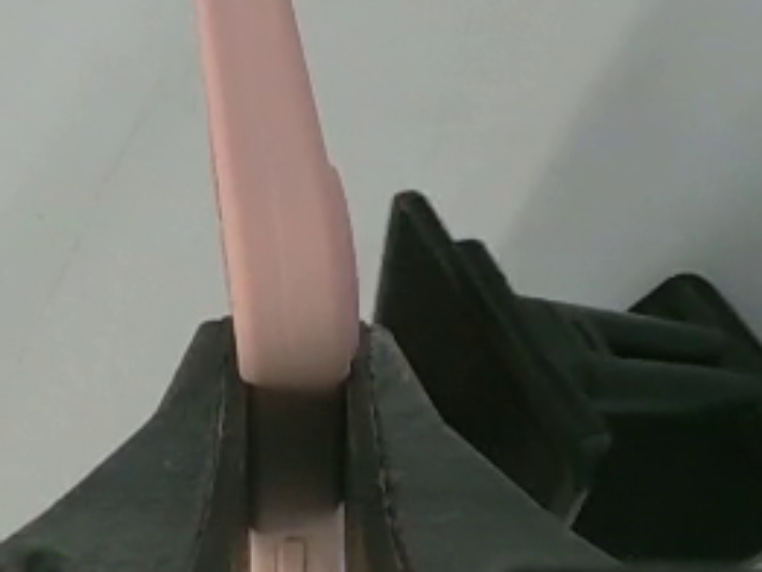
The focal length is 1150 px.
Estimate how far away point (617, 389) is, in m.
0.215
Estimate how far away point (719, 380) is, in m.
0.251
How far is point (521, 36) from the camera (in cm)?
36.9
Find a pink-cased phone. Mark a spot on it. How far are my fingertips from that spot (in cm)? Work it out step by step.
Where the fingertips would meet: at (304, 346), depth ≈ 14.9 cm
Pink-cased phone: at (290, 267), depth ≈ 11.6 cm
Forward = object depth - fingertip depth = 11.6 - 14.9 = -3.3 cm
Right of the fingertips ≈ -0.1 cm
Down from the fingertips ≈ -1.2 cm
Total distance = √(forward² + right² + down²) = √((-3.3)² + (-0.1)² + (-1.2)²) = 3.5 cm
